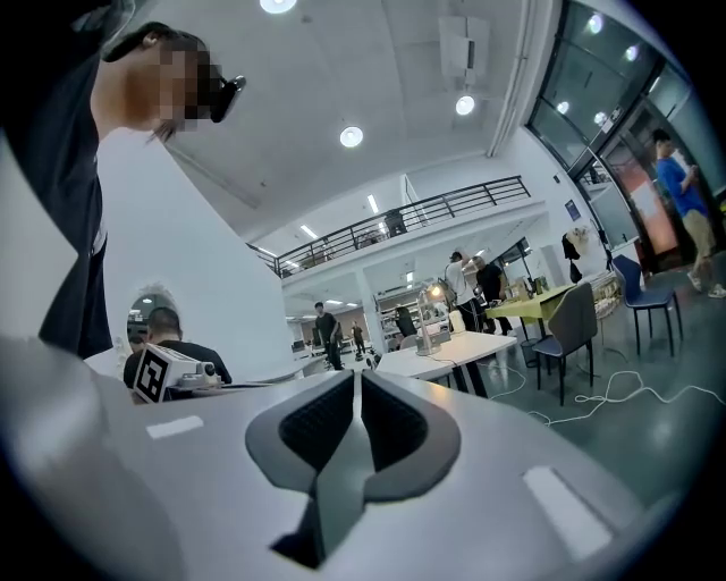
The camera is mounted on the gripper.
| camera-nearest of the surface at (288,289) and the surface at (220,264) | surface at (220,264) |
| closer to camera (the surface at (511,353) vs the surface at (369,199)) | surface at (511,353) |
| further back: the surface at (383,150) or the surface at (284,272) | surface at (284,272) |
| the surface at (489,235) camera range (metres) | 3.93 |
